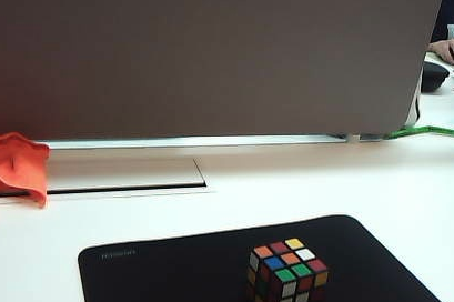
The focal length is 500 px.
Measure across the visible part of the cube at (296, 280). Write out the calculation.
Real span ≈ 8.8 cm
Edges: (246, 293), (328, 273)
Span in the image = √((328 - 246)² + (293 - 273)²) = 84 px
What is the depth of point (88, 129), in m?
0.772
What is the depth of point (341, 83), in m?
0.865
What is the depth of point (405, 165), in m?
0.878
